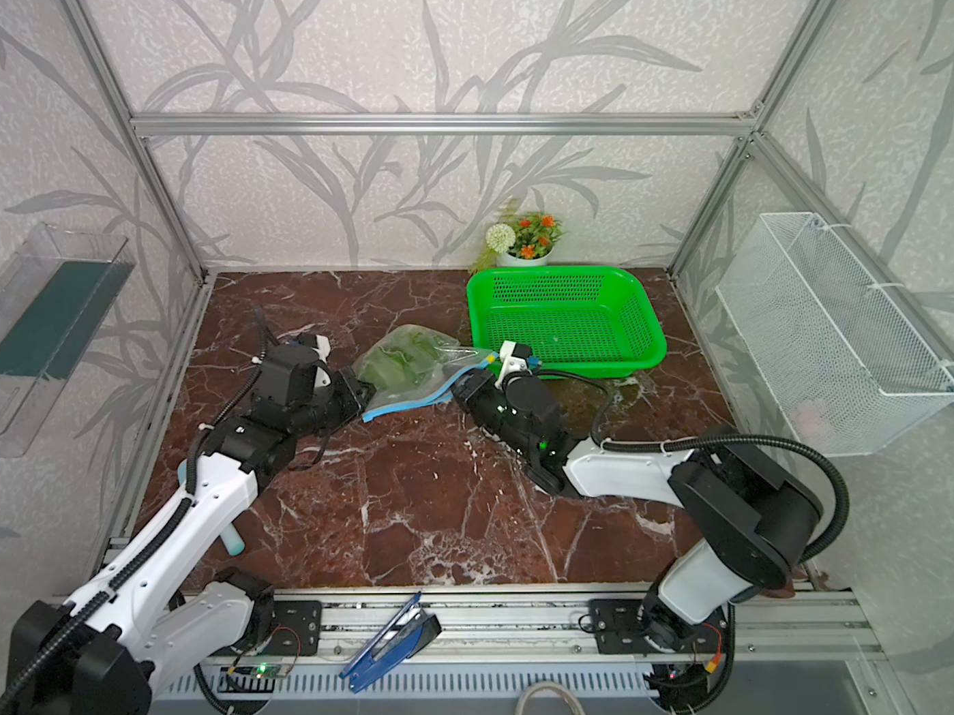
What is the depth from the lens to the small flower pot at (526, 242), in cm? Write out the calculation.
Actual span ≈ 11.8 cm
Opposite edges: (519, 216), (534, 267)
Apparent span = √((534 - 519)² + (267 - 216)²) = 53 px
Focal length ≈ 500 px
Distance = focal length × actual span / apparent span = 500 × 11.8 / 53 = 111.3 cm
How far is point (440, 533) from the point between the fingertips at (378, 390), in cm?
27.3
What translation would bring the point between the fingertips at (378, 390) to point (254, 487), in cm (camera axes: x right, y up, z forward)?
-11.4, -6.7, -25.1
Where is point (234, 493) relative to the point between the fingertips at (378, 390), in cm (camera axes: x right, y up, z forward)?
-12.5, -6.4, -27.7
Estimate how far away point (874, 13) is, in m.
0.742
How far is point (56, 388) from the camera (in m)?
0.637
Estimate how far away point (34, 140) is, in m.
0.751
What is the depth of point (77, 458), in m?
0.848
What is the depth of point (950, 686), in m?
0.640
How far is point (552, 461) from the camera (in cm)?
67.2
